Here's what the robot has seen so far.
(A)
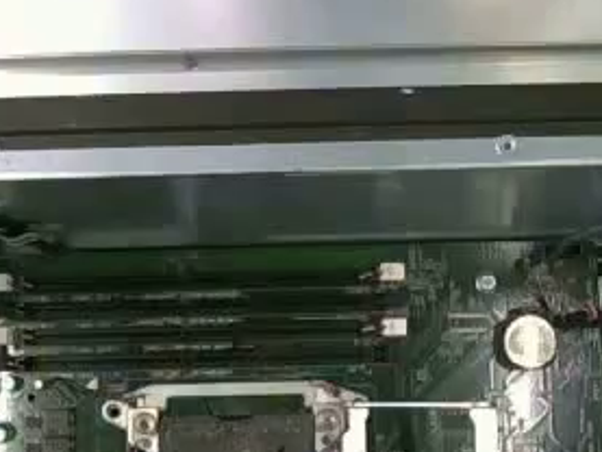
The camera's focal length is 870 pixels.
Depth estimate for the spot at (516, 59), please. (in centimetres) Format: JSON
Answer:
{"result_cm": 39.1}
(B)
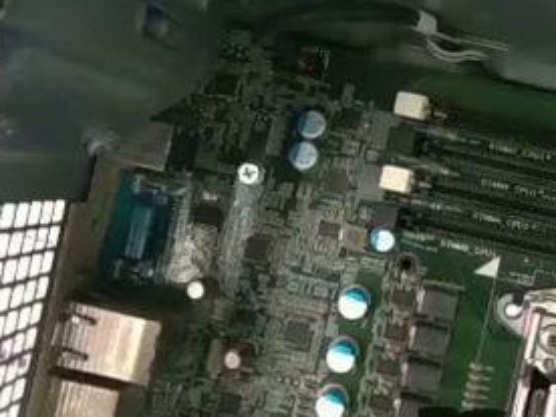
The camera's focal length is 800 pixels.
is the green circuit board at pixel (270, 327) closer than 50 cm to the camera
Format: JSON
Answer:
{"result": true}
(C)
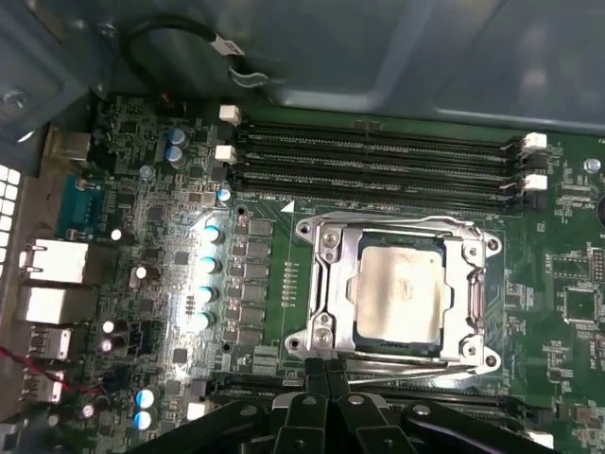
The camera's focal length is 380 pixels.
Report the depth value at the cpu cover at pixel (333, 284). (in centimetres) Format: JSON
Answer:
{"result_cm": 17.7}
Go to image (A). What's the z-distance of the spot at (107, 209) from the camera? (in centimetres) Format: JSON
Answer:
{"result_cm": 28.5}
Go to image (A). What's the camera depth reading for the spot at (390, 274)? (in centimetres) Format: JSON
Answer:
{"result_cm": 32.6}
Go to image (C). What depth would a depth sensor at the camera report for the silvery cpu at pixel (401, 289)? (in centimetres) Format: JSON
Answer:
{"result_cm": 17.5}
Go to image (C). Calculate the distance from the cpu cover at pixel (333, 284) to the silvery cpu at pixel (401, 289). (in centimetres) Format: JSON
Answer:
{"result_cm": 3.2}
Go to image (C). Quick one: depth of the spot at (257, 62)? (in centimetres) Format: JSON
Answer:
{"result_cm": 16.8}
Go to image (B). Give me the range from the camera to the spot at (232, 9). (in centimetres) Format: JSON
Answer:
{"result_cm": 18.8}
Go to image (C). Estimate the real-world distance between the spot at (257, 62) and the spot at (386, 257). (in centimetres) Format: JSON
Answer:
{"result_cm": 10.7}
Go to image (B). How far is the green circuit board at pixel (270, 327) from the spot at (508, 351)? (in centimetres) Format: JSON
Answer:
{"result_cm": 6.8}
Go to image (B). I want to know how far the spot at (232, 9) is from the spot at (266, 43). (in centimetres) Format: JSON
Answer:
{"result_cm": 4.6}
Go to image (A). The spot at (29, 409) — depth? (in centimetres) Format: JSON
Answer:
{"result_cm": 32.0}
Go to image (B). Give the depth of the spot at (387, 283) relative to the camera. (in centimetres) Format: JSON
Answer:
{"result_cm": 23.0}
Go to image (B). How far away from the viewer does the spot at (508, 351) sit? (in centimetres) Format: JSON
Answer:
{"result_cm": 22.5}
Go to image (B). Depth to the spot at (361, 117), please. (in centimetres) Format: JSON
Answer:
{"result_cm": 22.9}
